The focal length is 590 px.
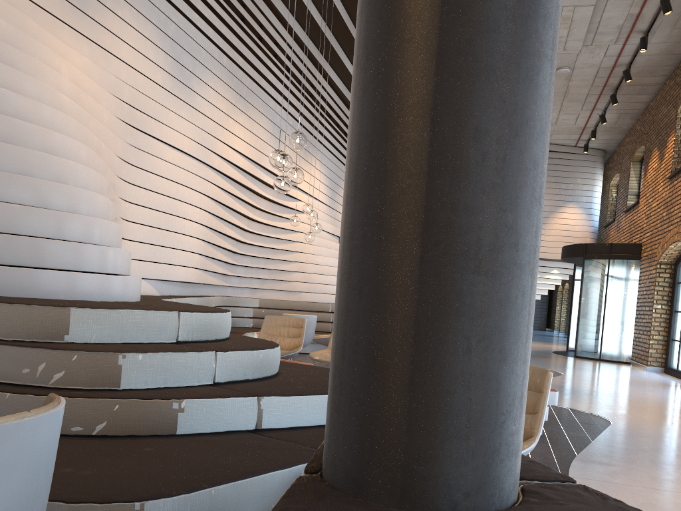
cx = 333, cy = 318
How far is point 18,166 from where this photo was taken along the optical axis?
3.49 meters

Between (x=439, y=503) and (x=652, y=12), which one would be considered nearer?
(x=439, y=503)

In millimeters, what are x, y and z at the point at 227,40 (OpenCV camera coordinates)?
(-1334, -3500, 7385)

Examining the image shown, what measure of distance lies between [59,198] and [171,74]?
10.4 feet

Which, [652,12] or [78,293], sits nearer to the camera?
[78,293]

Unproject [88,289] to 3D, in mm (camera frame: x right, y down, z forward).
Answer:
(-1455, -173, 3474)

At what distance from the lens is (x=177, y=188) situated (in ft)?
21.2

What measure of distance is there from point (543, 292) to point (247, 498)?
1904 centimetres

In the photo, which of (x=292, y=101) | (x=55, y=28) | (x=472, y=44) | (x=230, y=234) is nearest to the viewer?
(x=472, y=44)

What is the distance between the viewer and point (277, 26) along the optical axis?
895cm

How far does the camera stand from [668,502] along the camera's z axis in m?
3.42

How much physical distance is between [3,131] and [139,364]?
1.90 meters

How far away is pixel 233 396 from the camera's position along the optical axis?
2.73m

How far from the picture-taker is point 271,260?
34.1 ft

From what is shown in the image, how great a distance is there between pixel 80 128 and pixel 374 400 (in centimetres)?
406

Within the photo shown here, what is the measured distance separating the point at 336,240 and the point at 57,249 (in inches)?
373

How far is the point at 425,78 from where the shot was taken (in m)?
0.95

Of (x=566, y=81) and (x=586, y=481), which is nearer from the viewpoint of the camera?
(x=586, y=481)

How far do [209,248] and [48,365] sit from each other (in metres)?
5.29

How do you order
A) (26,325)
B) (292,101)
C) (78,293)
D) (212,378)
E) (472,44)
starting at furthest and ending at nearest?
(292,101), (78,293), (212,378), (26,325), (472,44)

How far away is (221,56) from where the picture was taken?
7.17 meters

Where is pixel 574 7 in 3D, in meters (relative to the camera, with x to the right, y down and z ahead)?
(3.90, -5.05, 9.51)

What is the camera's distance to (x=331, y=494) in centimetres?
100
